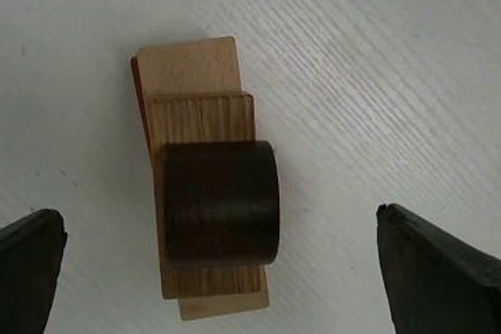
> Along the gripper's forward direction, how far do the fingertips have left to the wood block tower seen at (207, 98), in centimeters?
~2.8 cm.
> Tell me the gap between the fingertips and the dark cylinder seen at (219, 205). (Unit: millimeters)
~9 mm.
